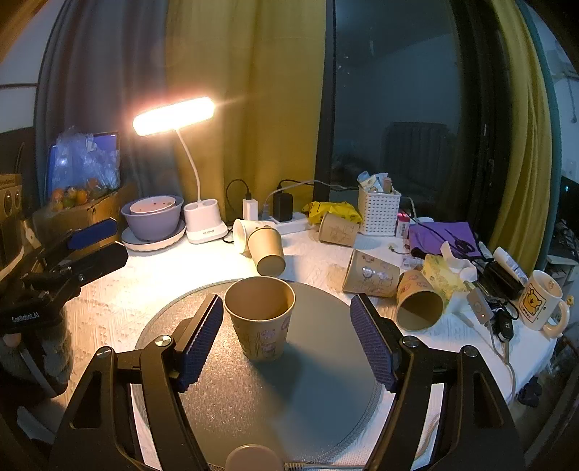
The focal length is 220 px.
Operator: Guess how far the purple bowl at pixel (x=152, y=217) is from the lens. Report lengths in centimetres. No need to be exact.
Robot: Around 44 centimetres.
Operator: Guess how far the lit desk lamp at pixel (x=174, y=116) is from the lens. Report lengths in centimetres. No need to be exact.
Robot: Around 37 centimetres.
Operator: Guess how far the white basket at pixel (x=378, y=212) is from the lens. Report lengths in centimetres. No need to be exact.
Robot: Around 53 centimetres.
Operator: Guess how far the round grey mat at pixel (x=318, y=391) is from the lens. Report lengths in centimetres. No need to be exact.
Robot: Around 19 centimetres.
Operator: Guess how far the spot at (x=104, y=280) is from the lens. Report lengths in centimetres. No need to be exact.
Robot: Around 33 centimetres.
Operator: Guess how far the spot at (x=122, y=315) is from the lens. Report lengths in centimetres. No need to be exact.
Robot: Around 26 centimetres.
